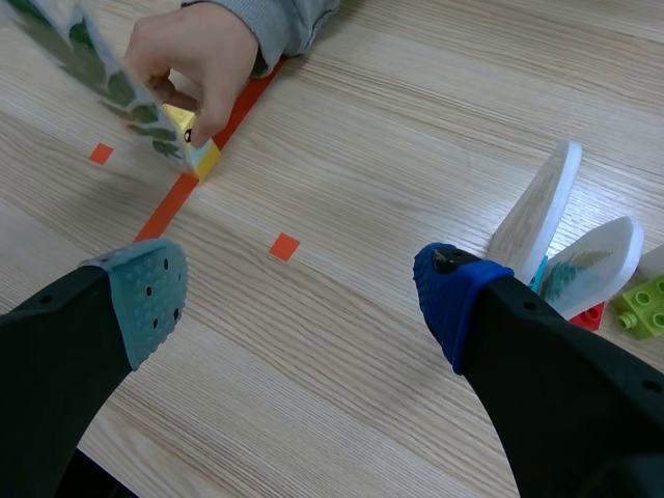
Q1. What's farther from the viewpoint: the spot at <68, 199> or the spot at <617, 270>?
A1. the spot at <68, 199>

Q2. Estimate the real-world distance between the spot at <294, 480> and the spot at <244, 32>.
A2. about 13.4 inches

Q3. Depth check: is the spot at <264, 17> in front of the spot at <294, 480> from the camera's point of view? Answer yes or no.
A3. no

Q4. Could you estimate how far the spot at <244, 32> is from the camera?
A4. about 12.8 inches

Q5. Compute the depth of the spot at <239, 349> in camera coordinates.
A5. about 12.4 inches

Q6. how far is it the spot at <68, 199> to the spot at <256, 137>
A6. about 7.5 inches

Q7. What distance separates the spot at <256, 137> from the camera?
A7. about 15.1 inches

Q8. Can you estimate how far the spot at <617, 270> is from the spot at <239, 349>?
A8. about 10.0 inches

